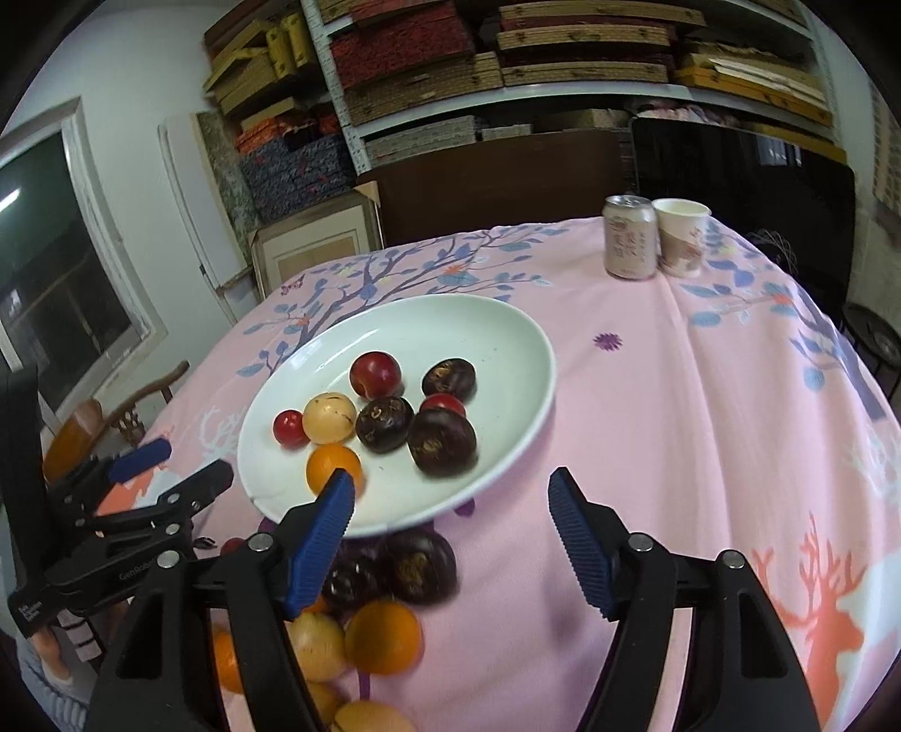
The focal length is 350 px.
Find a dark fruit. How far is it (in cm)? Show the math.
Pixel: (383, 423)
Endpoints: (374, 451), (391, 396)
Apparent size = √((391 − 374)² + (451 − 396)²) = 58 px
Real size ≈ 4.0 cm
Distance = focal length × real size / apparent size = 350 × 4.0 / 58 = 24.1 cm
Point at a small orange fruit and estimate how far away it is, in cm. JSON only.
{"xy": [383, 639], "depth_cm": 12.3}
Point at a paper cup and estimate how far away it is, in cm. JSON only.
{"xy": [680, 219], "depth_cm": 28.6}
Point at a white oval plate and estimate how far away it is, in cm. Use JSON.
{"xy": [420, 331], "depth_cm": 33.7}
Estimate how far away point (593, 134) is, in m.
0.790
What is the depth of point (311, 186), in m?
1.177
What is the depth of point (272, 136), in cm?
104.7
